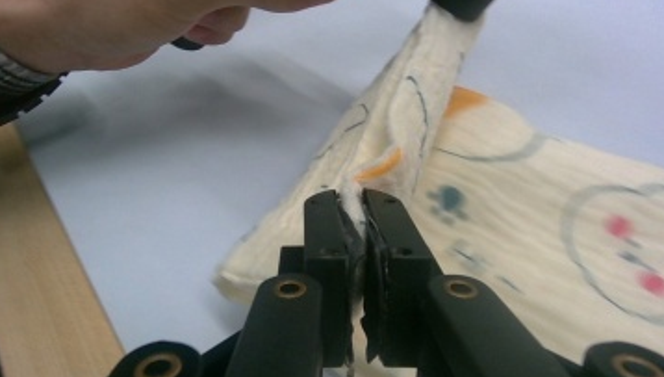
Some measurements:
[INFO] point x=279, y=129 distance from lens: 22.0 cm
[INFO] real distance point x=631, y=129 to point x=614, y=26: 8.9 cm
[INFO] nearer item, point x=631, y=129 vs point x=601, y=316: point x=601, y=316
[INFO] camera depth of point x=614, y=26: 24.8 cm
